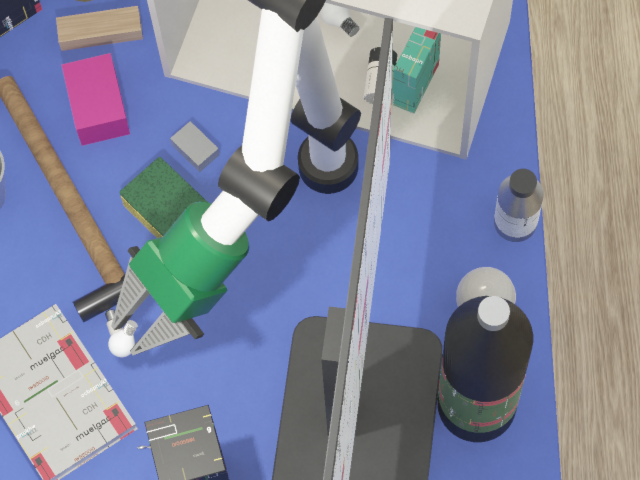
What distance separates the sponge at x=158, y=197 from the block at x=194, y=146? Tell me briefly. Answer: I'd say 0.08 meters.
Determine whether the bottle at x=483, y=367 is located at a distance greater than 3.8 meters from the camera. Answer: no
the depth at the bulb at x=339, y=18? Tell me briefly. Answer: 2.20 meters or so.
Give me the depth of the point at x=27, y=376. Tell me briefly. Answer: Close to 2.06 meters.
